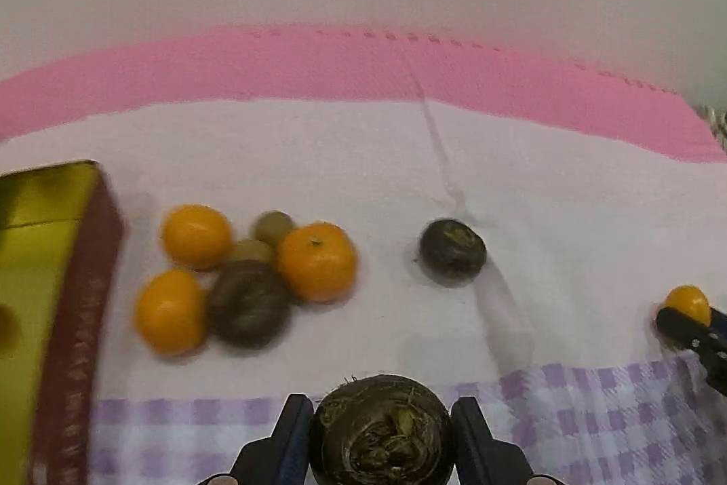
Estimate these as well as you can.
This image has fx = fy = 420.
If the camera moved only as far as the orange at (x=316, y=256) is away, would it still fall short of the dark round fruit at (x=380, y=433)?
no
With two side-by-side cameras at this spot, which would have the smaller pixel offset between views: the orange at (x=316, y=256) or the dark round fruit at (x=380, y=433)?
the orange
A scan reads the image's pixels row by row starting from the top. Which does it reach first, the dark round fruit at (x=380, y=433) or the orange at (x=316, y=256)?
the orange
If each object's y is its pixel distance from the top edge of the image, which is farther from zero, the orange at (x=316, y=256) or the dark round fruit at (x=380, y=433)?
the dark round fruit
